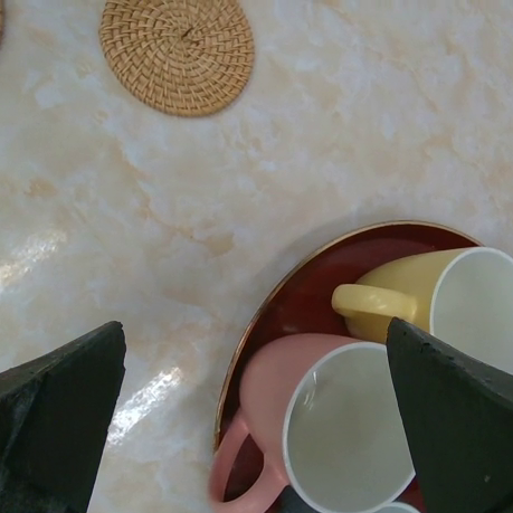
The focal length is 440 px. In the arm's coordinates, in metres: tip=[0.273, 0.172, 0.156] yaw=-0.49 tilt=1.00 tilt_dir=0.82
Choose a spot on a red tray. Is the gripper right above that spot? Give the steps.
Red tray: at (268, 303)
Where the gripper would land: (174, 318)
Error right in the image ≈ 0.054 m
Error up in the image ≈ 0.009 m
Image right, in the arm's axes = (cos(yaw), sin(yaw)) = (cos(-0.49), sin(-0.49)) = (0.882, -0.471)
Image up, in the arm's axes = (-sin(yaw), cos(yaw)) = (0.471, 0.882)
Move = error right · image right + error up · image up = 0.054 · (0.882, -0.471) + 0.009 · (0.471, 0.882) = (0.052, -0.017) m
New position = tip + move = (0.273, 0.172) + (0.052, -0.017) = (0.325, 0.155) m
Distance to move = √(0.052² + (-0.017)²) = 0.055 m
Lined up (within 0.02 m)? 0.055 ≥ 0.02, so no
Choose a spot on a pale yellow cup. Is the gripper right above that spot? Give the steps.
Pale yellow cup: at (469, 307)
Where the gripper would land: (174, 318)
Error right in the image ≈ 0.172 m
Error up in the image ≈ 0.008 m
Image right, in the arm's axes = (cos(yaw), sin(yaw)) = (cos(-0.49), sin(-0.49)) = (0.882, -0.471)
Image up, in the arm's axes = (-sin(yaw), cos(yaw)) = (0.471, 0.882)
Move = error right · image right + error up · image up = 0.172 · (0.882, -0.471) + 0.008 · (0.471, 0.882) = (0.155, -0.074) m
New position = tip + move = (0.273, 0.172) + (0.155, -0.074) = (0.428, 0.098) m
Distance to move = √(0.155² + (-0.074)²) = 0.172 m
Lined up (within 0.02 m)? 0.172 ≥ 0.02, so no
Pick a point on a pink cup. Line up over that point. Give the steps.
Pink cup: at (335, 442)
Where the gripper would land: (174, 318)
Error right in the image ≈ 0.084 m
Error up in the image ≈ -0.071 m
Image right, in the arm's axes = (cos(yaw), sin(yaw)) = (cos(-0.49), sin(-0.49)) = (0.882, -0.471)
Image up, in the arm's axes = (-sin(yaw), cos(yaw)) = (0.471, 0.882)
Move = error right · image right + error up · image up = 0.084 · (0.882, -0.471) + (-0.071) · (0.471, 0.882) = (0.041, -0.102) m
New position = tip + move = (0.273, 0.172) + (0.041, -0.102) = (0.314, 0.070) m
Distance to move = √(0.041² + (-0.102)²) = 0.110 m
Lined up already (within 0.02 m)? 0.110 ≥ 0.02, so no
